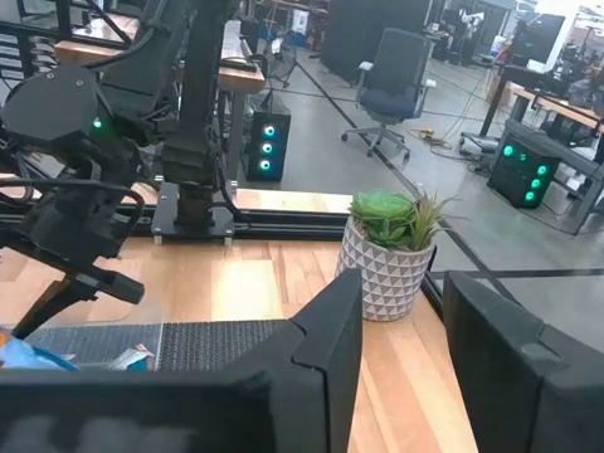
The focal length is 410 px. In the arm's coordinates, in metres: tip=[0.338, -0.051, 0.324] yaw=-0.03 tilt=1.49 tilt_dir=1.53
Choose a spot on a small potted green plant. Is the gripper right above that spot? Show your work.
Small potted green plant: at (391, 227)
Spot straight below the gripper: below the image
Gap right in the image ≈ 0.063 m
Gap up in the image ≈ 0.404 m
Image right, in the arm's axes = (cos(yaw), sin(yaw)) = (cos(-0.03), sin(-0.03)) = (1.000, -0.030)
Image up, in the arm's axes = (-sin(yaw), cos(yaw)) = (0.030, 1.000)
Move = gap right × image right + gap up × image up = 0.063 × (1.000, -0.030) + 0.404 × (0.030, 1.000) = (0.075, 0.402) m
Goal = tip + move = (0.338, -0.051) + (0.075, 0.402) = (0.413, 0.351) m
Length of the move = √(0.075² + 0.402²) = 0.409 m
Lined up (within 0.02 m)? 0.409 ≥ 0.02, so no
